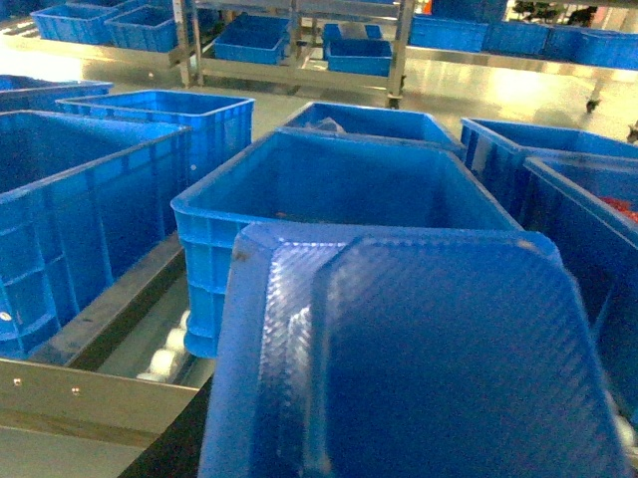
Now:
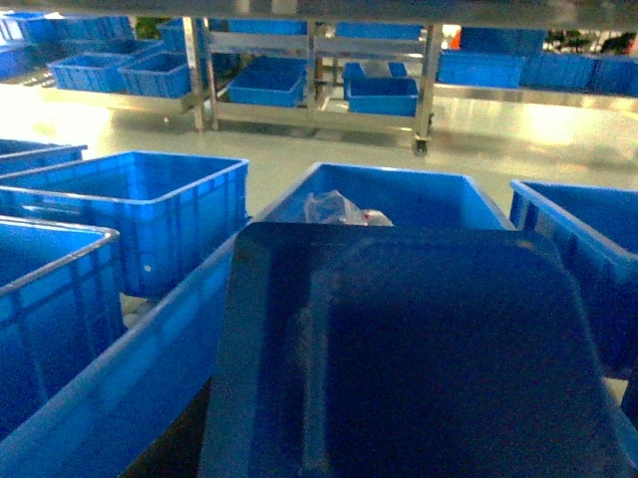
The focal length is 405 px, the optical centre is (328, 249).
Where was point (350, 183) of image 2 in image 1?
[338, 117]
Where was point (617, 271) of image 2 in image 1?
[515, 158]
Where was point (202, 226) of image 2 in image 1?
[226, 144]
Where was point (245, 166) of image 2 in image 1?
[252, 103]
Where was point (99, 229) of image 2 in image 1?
[173, 125]
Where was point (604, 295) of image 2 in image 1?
[508, 177]
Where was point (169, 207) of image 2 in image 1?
[208, 122]
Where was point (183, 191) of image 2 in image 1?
[216, 112]
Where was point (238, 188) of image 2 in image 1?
[247, 121]
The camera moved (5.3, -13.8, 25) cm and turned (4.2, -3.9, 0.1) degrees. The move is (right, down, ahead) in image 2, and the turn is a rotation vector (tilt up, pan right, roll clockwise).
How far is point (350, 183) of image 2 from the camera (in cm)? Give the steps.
Match in image 1: (338, 117)
Lens distortion: small
With the camera's turn undone = (338, 117) rotated by (-4.2, 3.9, -0.1) degrees = (365, 149)
Disparity in y = 149 - 183 = -34 px
Pixels from centre = 149 - 249 = -100 px
Depth = (focal length * move down - pixels from centre * move ahead) / disparity = (405 * (-13.8) - (-100) * 25) / (-34) = (-5589 - (-2500)) / (-34) = -3089 / (-34) = 90.9 cm
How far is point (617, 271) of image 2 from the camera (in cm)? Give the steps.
Match in image 1: (515, 158)
Lens distortion: small
With the camera's turn undone = (515, 158) rotated by (-4.2, 3.9, -0.1) degrees = (547, 186)
Disparity in y = 186 - 271 = -85 px
Pixels from centre = 186 - 249 = -63 px
Depth = (focal length * move down - pixels from centre * move ahead) / disparity = (405 * (-13.8) - (-63) * 25) / (-85) = (-5589 - (-1575)) / (-85) = -4014 / (-85) = 47.2 cm
